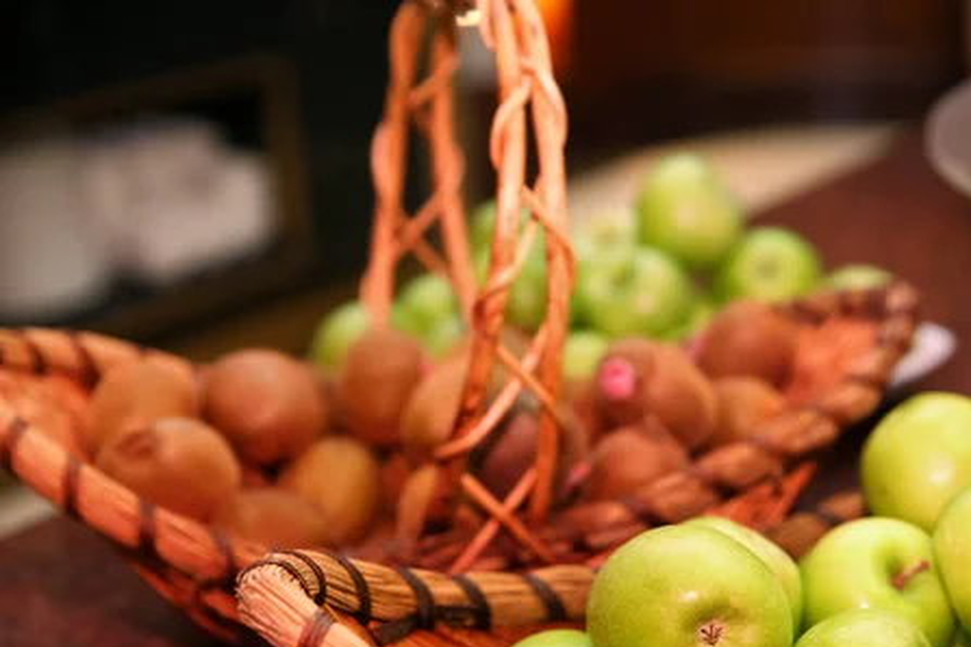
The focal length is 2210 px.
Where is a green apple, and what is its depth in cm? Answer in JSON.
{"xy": [694, 617], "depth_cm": 77.5}
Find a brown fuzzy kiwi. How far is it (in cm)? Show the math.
Position in the image: (174, 465)
Edges: (103, 448), (237, 483)
Size in pixels = sqrt((237 - 103)^2 + (483 - 448)^2) = 138 px
True size ≈ 6.0 cm
Distance from the camera = focal length * true size / size in pixels = 2210 * 6.0 / 138 = 96.1 cm
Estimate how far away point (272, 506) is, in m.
0.961
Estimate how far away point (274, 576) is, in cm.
74.8
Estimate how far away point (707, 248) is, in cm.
127.5
